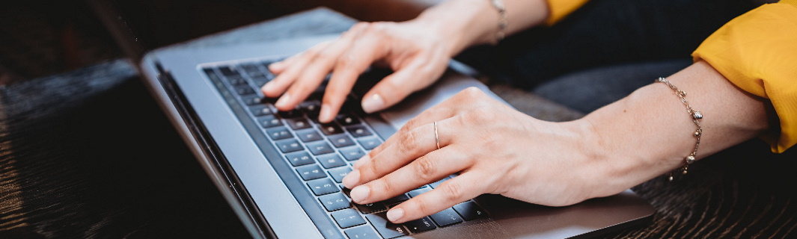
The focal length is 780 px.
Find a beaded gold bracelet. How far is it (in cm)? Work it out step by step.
Location: (694, 119)
Edge pixels: (676, 87), (685, 174)
Span in pixels = √((685 − 676)² + (174 − 87)²) = 87 px
True span ≈ 6.0 cm
Distance = focal length × true span / span in pixels = 780 × 6.0 / 87 = 53.8 cm
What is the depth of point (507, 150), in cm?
51.2
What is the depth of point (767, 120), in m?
0.538
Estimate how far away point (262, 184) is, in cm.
51.3
